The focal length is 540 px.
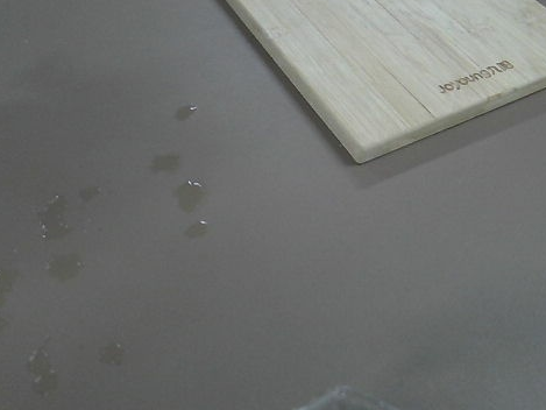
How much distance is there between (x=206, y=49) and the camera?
1.508 feet

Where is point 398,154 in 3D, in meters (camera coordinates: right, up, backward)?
(0.091, 0.036, -0.384)

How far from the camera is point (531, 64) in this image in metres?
0.416

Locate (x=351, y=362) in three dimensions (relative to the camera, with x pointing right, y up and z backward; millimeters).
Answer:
(43, -86, -292)

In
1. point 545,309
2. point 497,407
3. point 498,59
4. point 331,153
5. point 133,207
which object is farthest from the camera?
point 498,59

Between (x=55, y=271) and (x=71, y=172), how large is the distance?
7.9cm

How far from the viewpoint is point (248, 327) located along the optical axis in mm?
306

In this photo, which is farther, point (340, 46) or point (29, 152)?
point (340, 46)

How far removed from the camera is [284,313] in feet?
1.020

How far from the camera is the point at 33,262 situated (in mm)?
334

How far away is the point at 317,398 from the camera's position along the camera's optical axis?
0.281 m

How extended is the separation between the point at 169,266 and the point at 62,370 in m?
0.081

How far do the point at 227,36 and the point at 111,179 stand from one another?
0.582ft

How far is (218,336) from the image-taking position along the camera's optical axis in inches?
11.93

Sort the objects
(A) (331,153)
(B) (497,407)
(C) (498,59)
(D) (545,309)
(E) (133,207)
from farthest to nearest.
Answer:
(C) (498,59) > (A) (331,153) > (E) (133,207) > (D) (545,309) > (B) (497,407)

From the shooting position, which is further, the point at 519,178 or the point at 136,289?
the point at 519,178

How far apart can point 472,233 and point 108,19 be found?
0.362 metres

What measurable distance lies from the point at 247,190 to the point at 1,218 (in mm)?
159

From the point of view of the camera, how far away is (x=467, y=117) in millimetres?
396

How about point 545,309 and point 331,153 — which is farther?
point 331,153

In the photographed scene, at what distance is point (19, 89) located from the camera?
1.414 feet

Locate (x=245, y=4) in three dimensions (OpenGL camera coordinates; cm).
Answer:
(-2.4, 17.5, -47.0)

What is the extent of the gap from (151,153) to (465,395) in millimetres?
256
